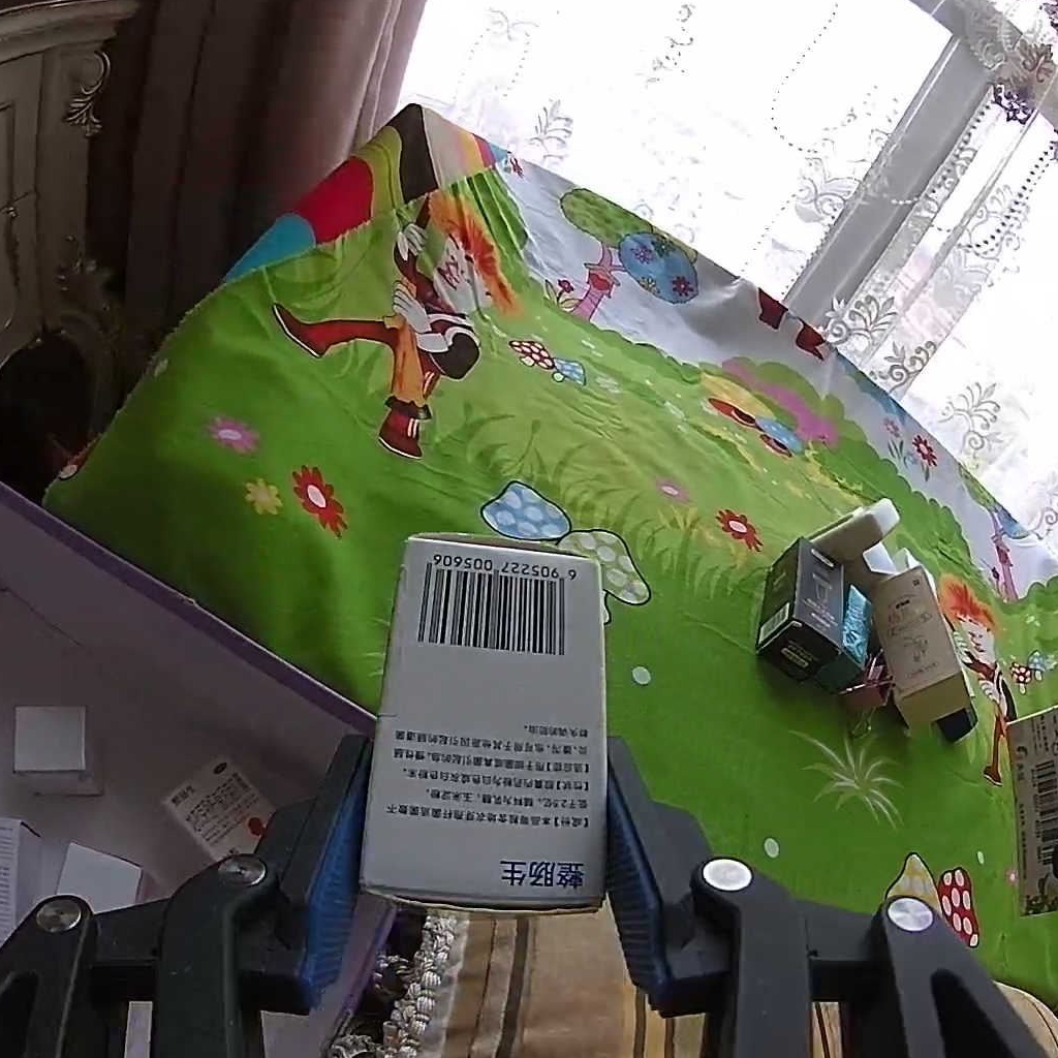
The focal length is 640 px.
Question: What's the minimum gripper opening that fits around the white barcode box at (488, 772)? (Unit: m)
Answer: About 0.038 meters.

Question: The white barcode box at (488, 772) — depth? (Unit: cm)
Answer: Maybe 10.0 centimeters.

